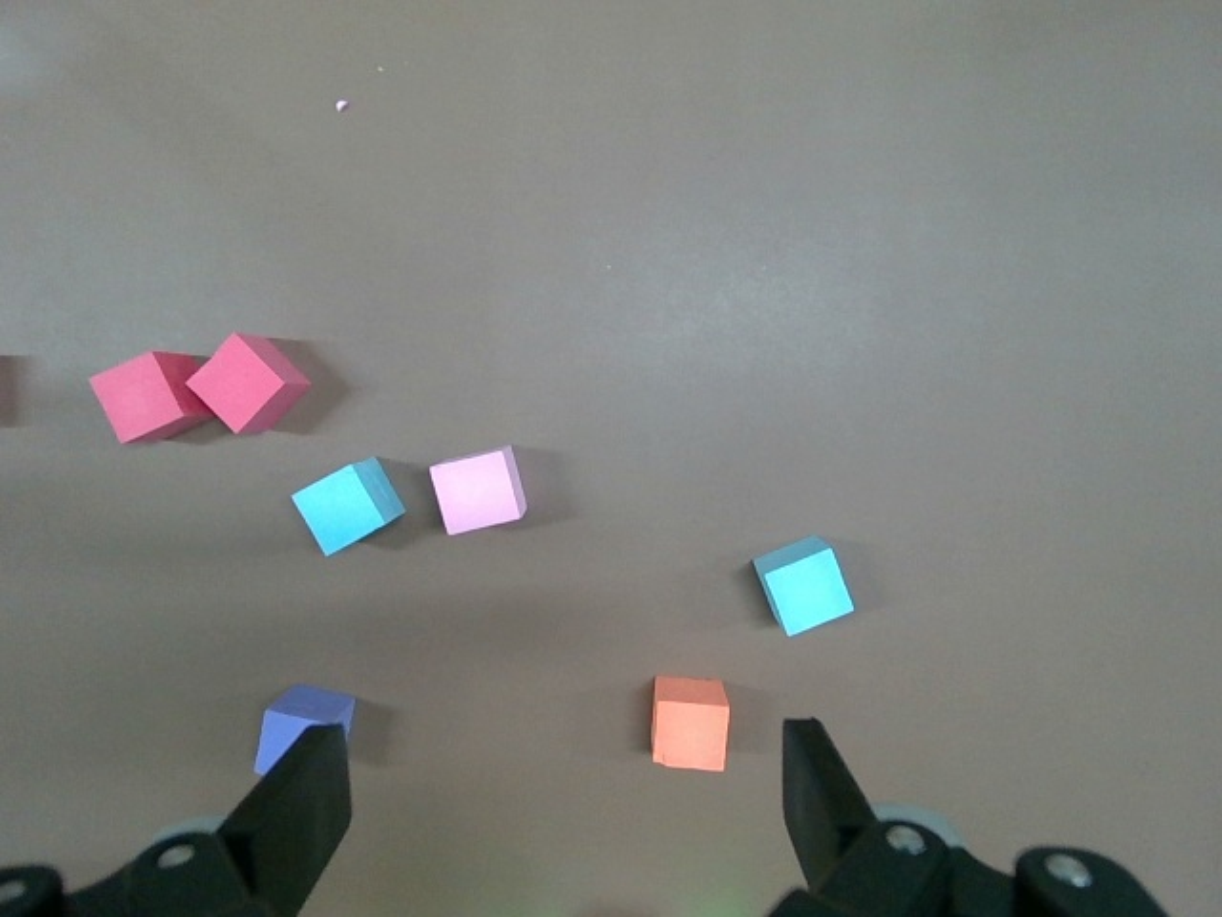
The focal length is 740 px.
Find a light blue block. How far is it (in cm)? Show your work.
Pixel: (799, 574)
Edge pixels: (768, 599), (838, 571)
Size in the image = √((838 - 768)² + (599 - 571)²) = 75 px
True size ≈ 6.3 cm
Distance from the camera = focal length × true size / size in the image = 740 × 6.3 / 75 = 62.2 cm
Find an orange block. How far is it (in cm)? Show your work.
Pixel: (690, 705)
Edge pixels: (687, 767), (693, 679)
Size in the image = √((693 - 687)² + (767 - 679)²) = 88 px
True size ≈ 7.5 cm
Distance from the camera = focal length × true size / size in the image = 740 × 7.5 / 88 = 63.1 cm
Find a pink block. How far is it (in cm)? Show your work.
Pixel: (478, 488)
Edge pixels: (439, 501), (520, 481)
Size in the image = √((520 - 439)² + (501 - 481)²) = 83 px
True size ≈ 6.9 cm
Distance from the camera = focal length × true size / size in the image = 740 × 6.9 / 83 = 61.5 cm
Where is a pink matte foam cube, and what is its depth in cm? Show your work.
Pixel: (249, 383)
Edge pixels: (218, 351), (281, 415)
Size in the image = √((281 - 218)² + (415 - 351)²) = 90 px
True size ≈ 7.2 cm
Distance from the camera = focal length × true size / size in the image = 740 × 7.2 / 90 = 59.2 cm
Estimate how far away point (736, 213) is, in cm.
64.6
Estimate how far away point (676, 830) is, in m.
0.703
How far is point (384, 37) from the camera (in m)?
0.635
